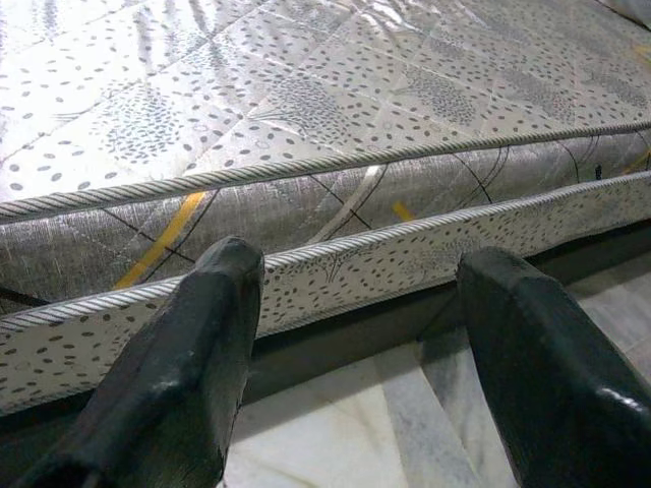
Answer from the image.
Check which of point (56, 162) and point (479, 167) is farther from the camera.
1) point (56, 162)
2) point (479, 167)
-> 2
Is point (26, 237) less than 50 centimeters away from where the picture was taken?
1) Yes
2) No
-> 1
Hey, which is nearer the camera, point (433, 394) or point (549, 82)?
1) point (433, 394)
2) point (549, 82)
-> 2
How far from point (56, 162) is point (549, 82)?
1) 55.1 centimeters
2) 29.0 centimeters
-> 1
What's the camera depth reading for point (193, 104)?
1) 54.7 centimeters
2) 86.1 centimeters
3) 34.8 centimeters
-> 3
